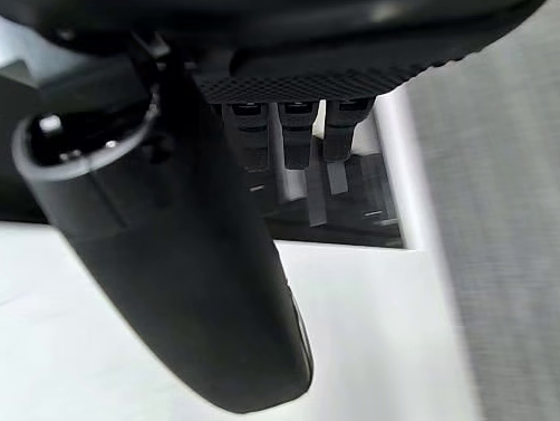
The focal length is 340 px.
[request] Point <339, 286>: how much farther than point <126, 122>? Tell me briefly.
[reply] 36.2 cm.
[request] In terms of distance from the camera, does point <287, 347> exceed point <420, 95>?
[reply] No.
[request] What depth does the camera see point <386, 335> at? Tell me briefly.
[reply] Roughly 45.0 cm.
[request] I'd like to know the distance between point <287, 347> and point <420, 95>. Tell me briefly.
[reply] Looks like 74.0 cm.
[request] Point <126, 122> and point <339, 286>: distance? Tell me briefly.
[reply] My estimate is 38.8 cm.
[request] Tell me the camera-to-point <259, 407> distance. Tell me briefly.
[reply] 8.7 cm from the camera.
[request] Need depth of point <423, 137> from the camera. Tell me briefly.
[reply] That's 68.7 cm.
